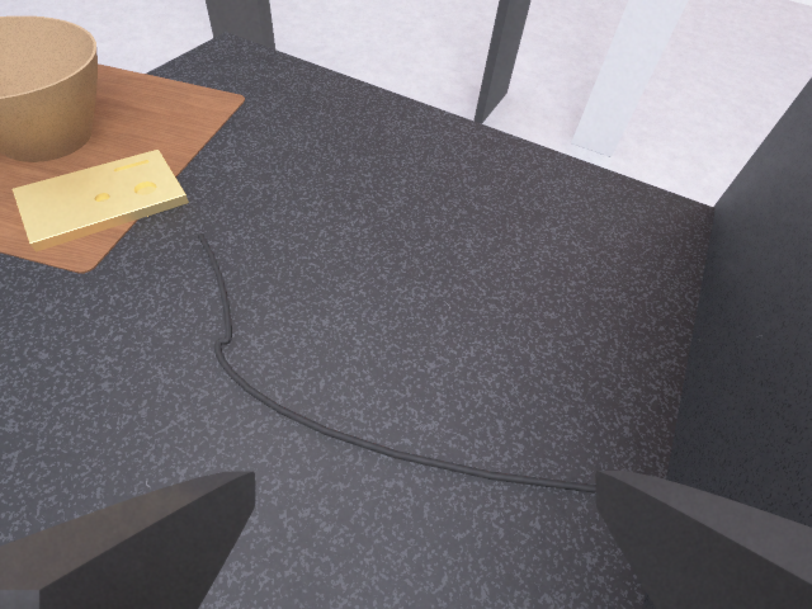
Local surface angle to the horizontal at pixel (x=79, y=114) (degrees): 65°
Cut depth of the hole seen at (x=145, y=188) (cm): 0.7 centimeters
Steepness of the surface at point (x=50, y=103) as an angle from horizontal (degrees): 69°
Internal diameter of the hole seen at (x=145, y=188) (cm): 2.2 centimeters
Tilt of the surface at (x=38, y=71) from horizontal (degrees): 65°
